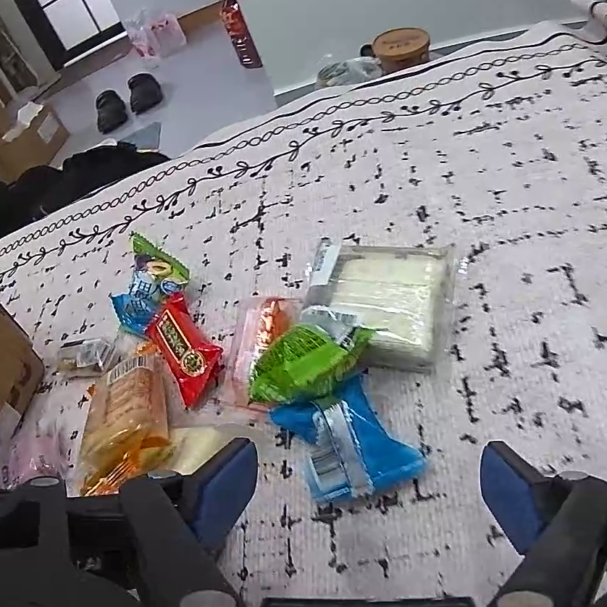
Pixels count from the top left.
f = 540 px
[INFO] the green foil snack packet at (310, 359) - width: 30 millimetres
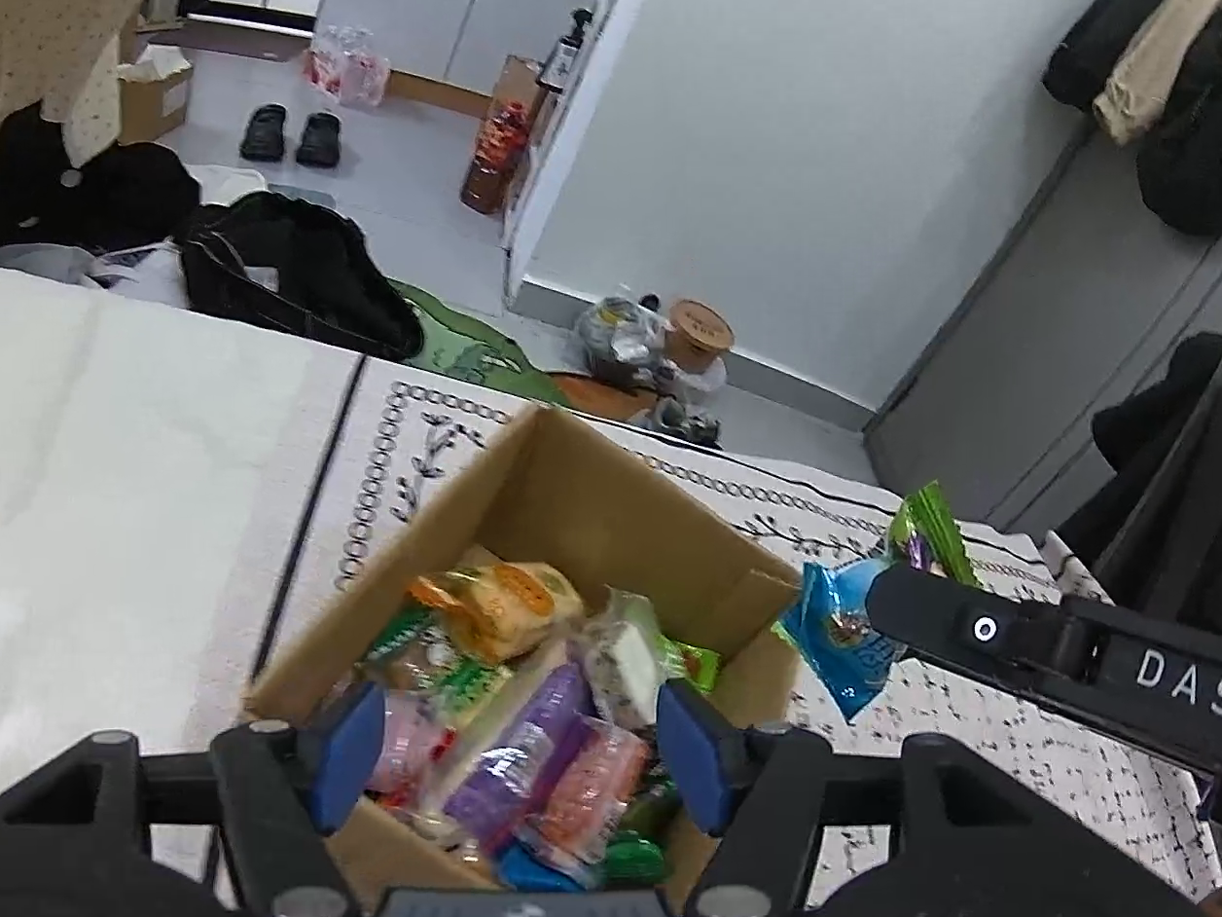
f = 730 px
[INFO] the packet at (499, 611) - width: 41 millimetres
